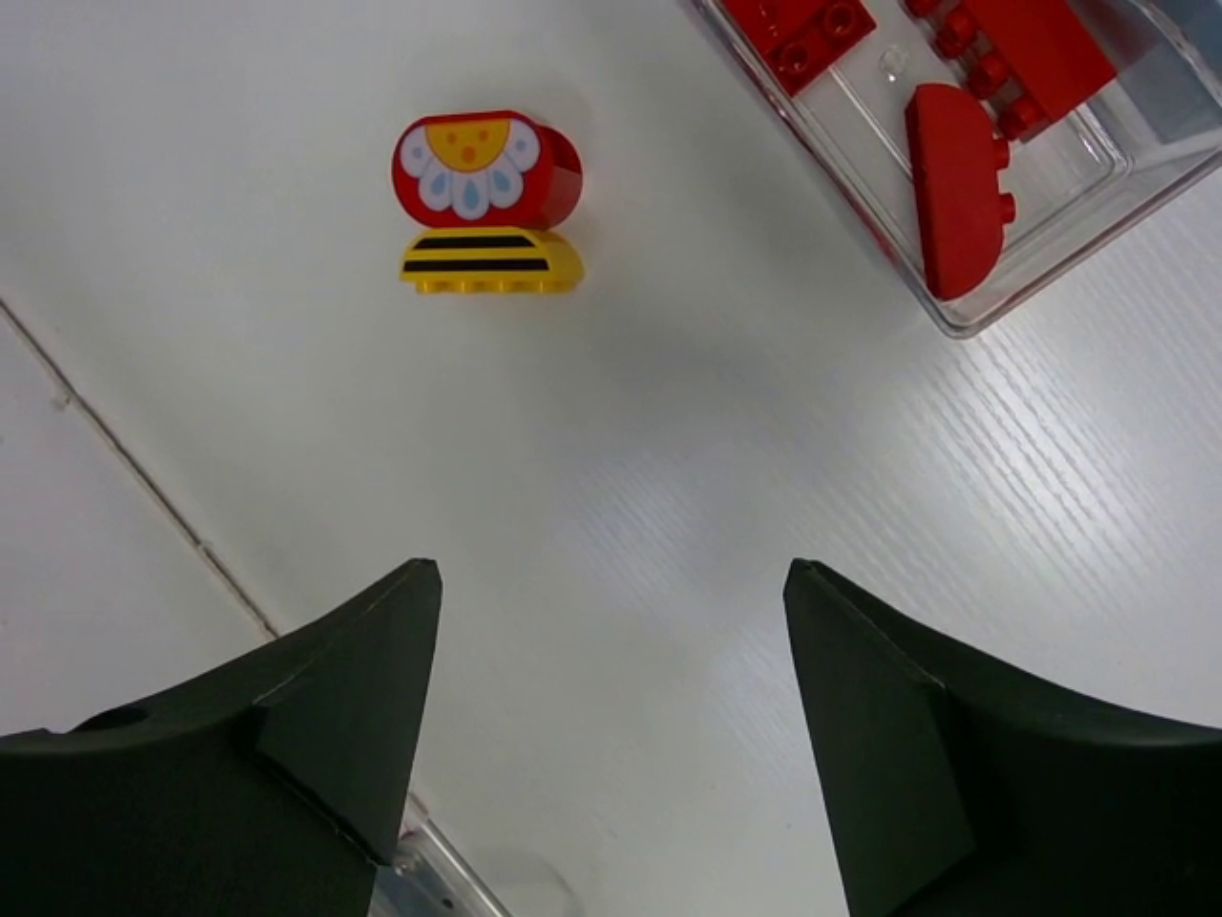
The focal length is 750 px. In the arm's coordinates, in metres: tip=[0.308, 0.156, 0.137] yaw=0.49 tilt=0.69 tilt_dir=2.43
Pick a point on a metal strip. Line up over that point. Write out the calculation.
Metal strip: pixel (442, 885)
Going straight down, the gripper lands at: (727, 438)
Gap right in the picture ~ -0.140 m
Gap up in the picture ~ -0.239 m
Picture right, in the arm's axes = (cos(yaw), sin(yaw)) = (cos(0.49), sin(0.49)) = (0.882, 0.471)
Picture up, in the arm's axes = (-sin(yaw), cos(yaw)) = (-0.471, 0.882)
Move = gap right * picture right + gap up * picture up = -0.140 * (0.882, 0.471) + (-0.239) * (-0.471, 0.882) = (-0.011, -0.277) m
Target = tip + move = (0.308, 0.156) + (-0.011, -0.277) = (0.297, -0.121) m
Length of the move = sqrt((-0.011)**2 + (-0.277)**2) = 0.277 m
Lined up to begin with (within 0.02 m)? 0.277 >= 0.02, so no
